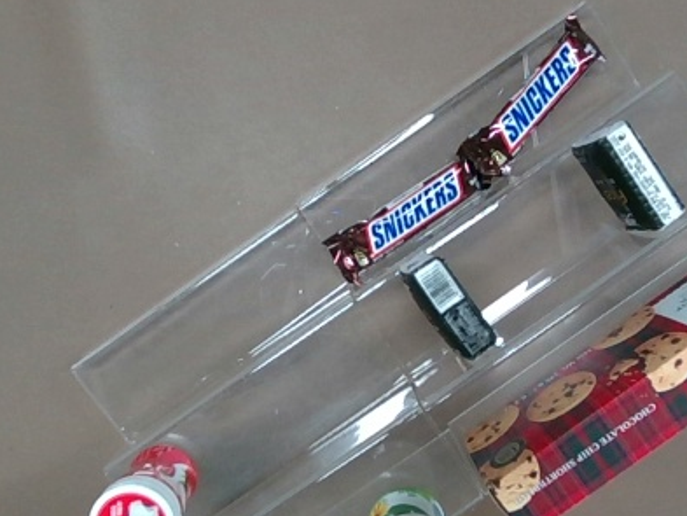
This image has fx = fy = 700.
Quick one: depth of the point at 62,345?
It's roughly 584 mm from the lens.
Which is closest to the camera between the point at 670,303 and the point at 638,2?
The point at 670,303 is in front.
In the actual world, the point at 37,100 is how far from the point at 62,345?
I get 197 mm.
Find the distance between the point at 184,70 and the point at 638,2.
Approximately 370 mm.
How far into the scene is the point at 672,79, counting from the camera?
560 mm.
